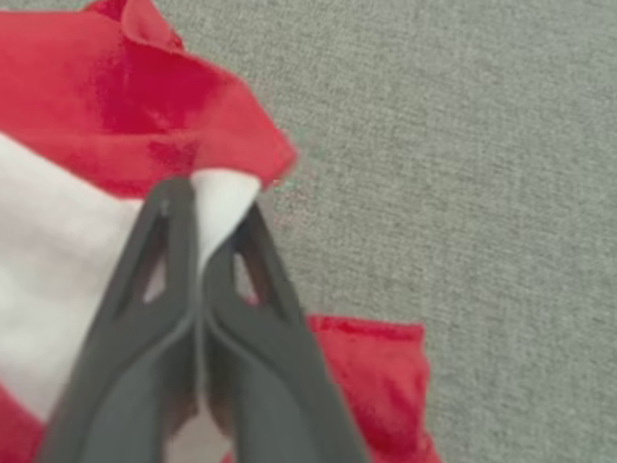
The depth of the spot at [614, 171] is 0.21 m.
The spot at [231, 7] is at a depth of 0.22 m.
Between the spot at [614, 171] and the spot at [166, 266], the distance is 0.15 m.
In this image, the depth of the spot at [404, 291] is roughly 0.17 m.
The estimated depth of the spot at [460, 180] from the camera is 0.20 m.
